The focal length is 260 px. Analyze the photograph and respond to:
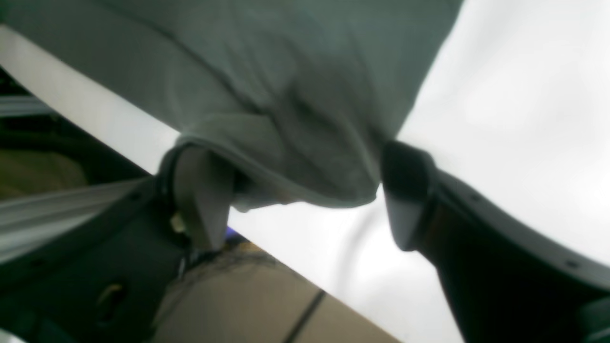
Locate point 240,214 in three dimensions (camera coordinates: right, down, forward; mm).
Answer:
(-56, 37, 226)

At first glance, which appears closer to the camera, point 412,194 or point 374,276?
point 412,194

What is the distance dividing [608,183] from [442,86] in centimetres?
9.0

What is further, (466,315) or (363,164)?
(363,164)

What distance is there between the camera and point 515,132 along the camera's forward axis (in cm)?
13.5

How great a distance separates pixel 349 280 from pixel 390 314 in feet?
0.111

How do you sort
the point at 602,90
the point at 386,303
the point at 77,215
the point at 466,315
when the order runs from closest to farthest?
1. the point at 466,315
2. the point at 602,90
3. the point at 386,303
4. the point at 77,215

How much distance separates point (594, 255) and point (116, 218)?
0.203 meters

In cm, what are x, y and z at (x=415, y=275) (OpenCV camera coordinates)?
(7.0, 6.6, 16.6)

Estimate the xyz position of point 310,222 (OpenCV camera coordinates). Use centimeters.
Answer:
(0.3, 3.8, 19.7)

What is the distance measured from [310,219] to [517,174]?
5.04 inches

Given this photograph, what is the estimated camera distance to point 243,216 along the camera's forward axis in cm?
22.5

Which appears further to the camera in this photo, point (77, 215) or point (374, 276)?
point (77, 215)

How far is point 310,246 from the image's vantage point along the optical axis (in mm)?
198

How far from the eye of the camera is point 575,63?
0.121m

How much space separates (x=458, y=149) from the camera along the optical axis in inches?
5.82

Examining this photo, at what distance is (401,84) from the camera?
131 millimetres

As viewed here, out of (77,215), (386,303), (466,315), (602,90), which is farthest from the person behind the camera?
(77,215)

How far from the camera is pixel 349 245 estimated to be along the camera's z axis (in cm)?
18.4

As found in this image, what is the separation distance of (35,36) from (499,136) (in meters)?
0.527

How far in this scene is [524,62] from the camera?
12.9 centimetres

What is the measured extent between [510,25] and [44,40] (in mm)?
488

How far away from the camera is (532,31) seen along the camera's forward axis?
126mm
